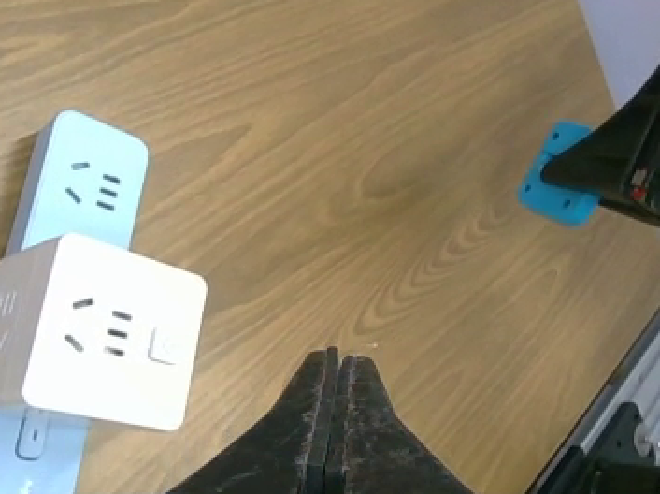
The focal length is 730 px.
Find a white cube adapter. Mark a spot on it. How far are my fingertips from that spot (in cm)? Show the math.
Where the fingertips would meet: pixel (341, 365), depth ≈ 14.9 cm
White cube adapter: pixel (92, 322), depth ≈ 24.4 cm
Ahead = object depth − fingertip depth = 24.4 − 14.9 = 9.5 cm
Right of the fingertips ≈ -8.7 cm
Down from the fingertips ≈ -0.4 cm
Straight-line distance = √(ahead² + right² + down²) = √(9.5² + (-8.7)² + (-0.4)²) = 12.9 cm
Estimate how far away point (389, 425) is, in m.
0.102
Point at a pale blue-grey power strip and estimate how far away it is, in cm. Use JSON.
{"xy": [88, 167], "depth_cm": 31.1}
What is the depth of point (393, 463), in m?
0.088
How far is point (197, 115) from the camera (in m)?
0.384
